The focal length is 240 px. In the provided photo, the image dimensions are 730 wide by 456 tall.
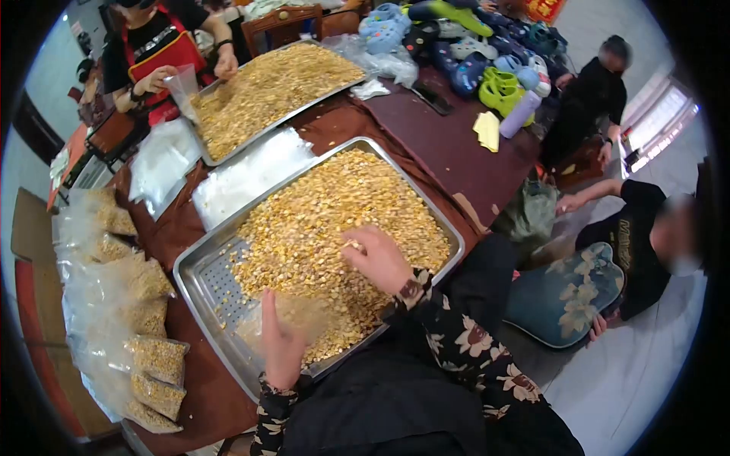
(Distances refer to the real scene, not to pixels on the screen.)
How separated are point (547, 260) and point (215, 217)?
1.386m

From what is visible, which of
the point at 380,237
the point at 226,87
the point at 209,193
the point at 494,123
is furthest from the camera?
the point at 494,123

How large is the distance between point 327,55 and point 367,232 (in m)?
0.641

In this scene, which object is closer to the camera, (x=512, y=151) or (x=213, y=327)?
(x=213, y=327)

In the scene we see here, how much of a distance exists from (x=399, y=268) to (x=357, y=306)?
0.165m

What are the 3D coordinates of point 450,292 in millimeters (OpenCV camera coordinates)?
(215, 169, 480)

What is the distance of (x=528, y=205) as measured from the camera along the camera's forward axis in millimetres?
1026

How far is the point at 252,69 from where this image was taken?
56.6 centimetres

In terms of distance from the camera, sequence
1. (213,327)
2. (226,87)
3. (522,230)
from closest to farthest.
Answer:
(213,327) → (226,87) → (522,230)

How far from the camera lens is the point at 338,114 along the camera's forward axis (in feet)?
2.217

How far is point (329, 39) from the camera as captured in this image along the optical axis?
0.730 meters

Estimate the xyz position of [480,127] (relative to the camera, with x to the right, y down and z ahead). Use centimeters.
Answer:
(44.3, -32.2, 70.8)

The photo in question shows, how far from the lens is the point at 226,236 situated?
19.29 inches

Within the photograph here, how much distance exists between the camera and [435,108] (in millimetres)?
723

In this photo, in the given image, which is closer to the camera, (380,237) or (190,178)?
(380,237)

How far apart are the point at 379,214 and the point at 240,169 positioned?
1.196 feet

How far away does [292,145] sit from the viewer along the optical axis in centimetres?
59.4

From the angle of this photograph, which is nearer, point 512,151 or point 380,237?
point 380,237

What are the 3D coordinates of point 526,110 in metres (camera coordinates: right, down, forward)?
(0.565, -0.354, 0.565)

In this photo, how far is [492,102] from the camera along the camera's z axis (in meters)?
0.709

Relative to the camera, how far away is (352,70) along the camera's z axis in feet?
2.276

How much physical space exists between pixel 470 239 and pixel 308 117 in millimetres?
566

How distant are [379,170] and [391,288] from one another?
313mm
